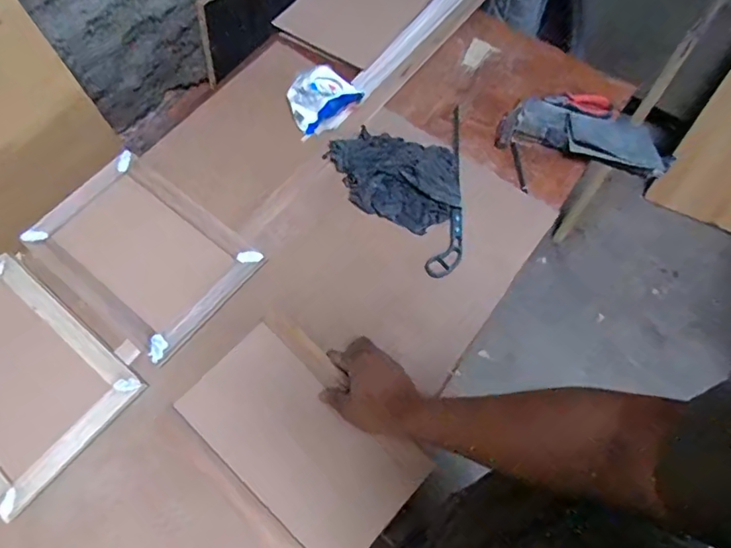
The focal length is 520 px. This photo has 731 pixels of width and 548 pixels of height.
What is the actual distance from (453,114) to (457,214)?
205mm

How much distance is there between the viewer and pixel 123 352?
0.687m

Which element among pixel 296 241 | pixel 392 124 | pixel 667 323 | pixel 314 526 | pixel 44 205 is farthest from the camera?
pixel 667 323

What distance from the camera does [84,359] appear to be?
67.6 cm

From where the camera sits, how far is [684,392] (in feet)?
5.194

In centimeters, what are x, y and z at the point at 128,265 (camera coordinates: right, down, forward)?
(-34.2, -1.3, 74.2)

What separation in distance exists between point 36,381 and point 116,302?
0.141m

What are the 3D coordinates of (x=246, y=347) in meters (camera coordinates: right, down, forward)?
(-0.162, 0.100, 0.704)

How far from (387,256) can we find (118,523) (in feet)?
1.591

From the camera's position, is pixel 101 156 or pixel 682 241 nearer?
pixel 101 156

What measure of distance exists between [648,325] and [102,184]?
1559 millimetres

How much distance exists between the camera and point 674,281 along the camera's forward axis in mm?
1618

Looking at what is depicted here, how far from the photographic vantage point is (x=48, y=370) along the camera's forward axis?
0.690 meters

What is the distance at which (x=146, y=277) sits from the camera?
0.733 m

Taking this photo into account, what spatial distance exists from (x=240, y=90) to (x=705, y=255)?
4.807ft

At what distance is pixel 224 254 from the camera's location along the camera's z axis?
74.4 centimetres

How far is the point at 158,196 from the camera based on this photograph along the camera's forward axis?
78.6cm

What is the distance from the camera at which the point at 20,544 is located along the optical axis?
23.38 inches

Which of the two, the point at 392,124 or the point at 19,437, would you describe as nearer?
the point at 19,437

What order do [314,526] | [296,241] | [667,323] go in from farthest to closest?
[667,323] > [296,241] > [314,526]

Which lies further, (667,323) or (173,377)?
(667,323)

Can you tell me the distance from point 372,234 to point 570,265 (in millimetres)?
1073

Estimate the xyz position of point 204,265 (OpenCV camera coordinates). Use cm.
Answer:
(-23.1, -1.2, 73.8)
